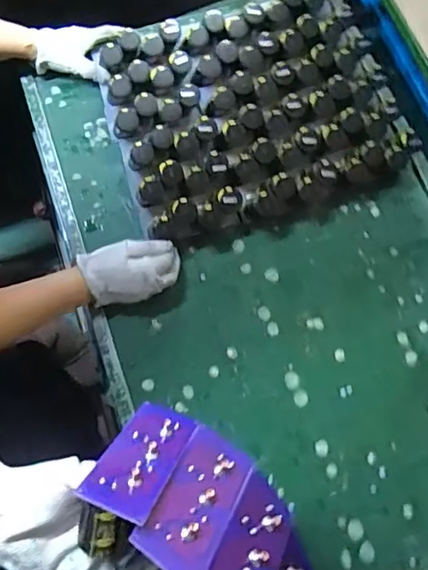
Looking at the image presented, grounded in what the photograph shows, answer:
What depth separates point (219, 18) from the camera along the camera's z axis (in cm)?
80.6

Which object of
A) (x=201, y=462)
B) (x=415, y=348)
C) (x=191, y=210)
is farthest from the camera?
(x=415, y=348)

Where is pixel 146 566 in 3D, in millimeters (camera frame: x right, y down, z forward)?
(-53, 195, 407)

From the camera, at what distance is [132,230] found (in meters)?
0.762

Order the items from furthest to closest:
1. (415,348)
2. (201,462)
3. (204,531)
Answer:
1. (415,348)
2. (201,462)
3. (204,531)

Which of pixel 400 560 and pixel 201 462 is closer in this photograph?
pixel 201 462

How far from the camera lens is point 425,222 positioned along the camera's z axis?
2.752 feet

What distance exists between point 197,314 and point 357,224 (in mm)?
275

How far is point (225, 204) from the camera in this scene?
2.399 ft

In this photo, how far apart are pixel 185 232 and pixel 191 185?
2.67 inches

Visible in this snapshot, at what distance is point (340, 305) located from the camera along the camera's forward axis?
2.604 ft

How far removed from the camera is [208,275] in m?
0.761

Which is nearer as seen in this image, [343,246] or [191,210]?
[191,210]

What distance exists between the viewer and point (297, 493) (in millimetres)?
736

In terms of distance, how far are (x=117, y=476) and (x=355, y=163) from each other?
21.95 inches

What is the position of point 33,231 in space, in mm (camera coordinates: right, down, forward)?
(-464, -142, 1311)

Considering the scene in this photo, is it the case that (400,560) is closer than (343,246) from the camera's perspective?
Yes

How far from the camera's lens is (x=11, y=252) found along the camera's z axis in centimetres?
131.1

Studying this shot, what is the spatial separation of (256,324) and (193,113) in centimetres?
32.4

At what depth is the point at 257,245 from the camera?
2.583 feet

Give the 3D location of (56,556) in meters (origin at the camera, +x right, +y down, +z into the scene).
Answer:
(-0.123, 0.201, 0.422)

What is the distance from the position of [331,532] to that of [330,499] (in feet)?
0.115

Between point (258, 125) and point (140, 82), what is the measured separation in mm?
183
